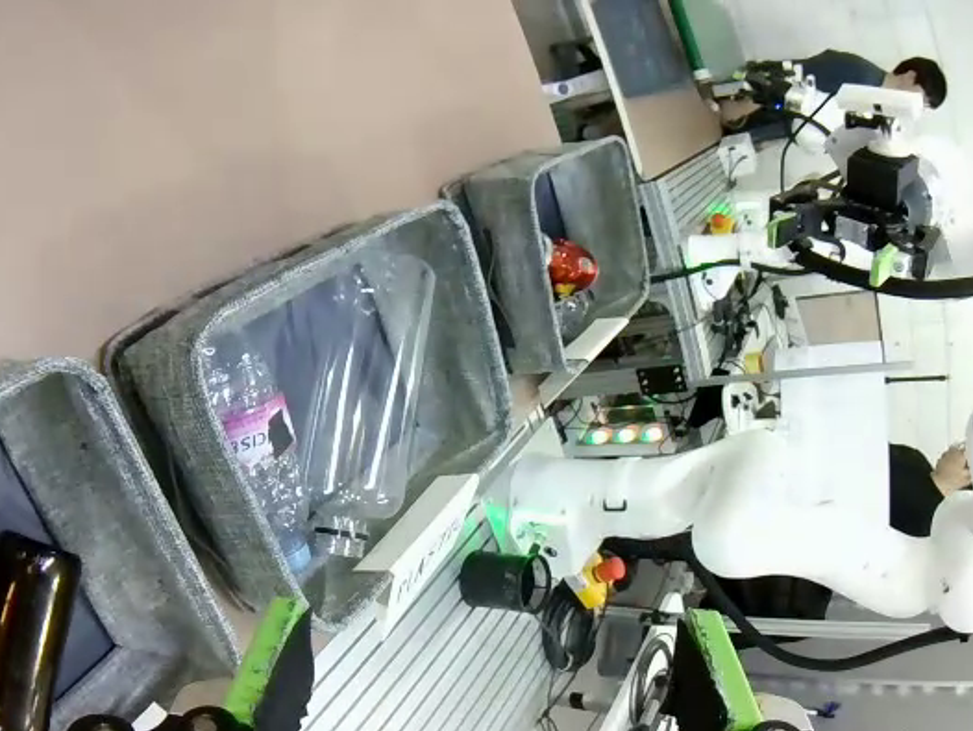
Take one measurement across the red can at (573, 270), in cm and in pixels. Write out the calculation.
Real size: about 6.7 cm
Opposite edges: (564, 239), (579, 291)
Size in pixels = sqrt((579 - 564)^2 + (291 - 239)^2) = 54 px
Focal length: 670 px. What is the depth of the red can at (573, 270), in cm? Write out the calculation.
Depth = focal length * real size / size in pixels = 670 * 6.7 / 54 = 83.1 cm
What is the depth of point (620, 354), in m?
2.111
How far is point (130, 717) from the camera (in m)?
0.367
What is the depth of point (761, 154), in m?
2.329
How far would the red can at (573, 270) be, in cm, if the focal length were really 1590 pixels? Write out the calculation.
Depth = focal length * real size / size in pixels = 1590 * 6.7 / 54 = 197.3 cm
